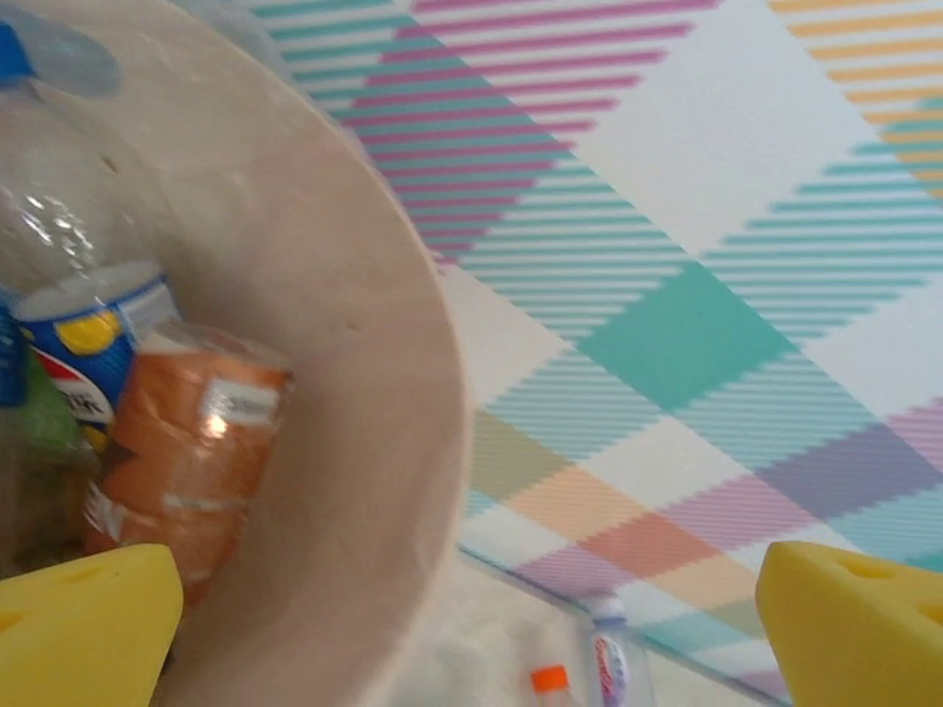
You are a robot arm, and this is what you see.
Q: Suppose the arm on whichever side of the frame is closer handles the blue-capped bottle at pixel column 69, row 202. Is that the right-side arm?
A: No.
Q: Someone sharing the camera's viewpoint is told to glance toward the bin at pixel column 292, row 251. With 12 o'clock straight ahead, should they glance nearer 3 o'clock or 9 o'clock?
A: 9 o'clock.
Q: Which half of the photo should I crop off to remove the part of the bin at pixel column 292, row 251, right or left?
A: Left.
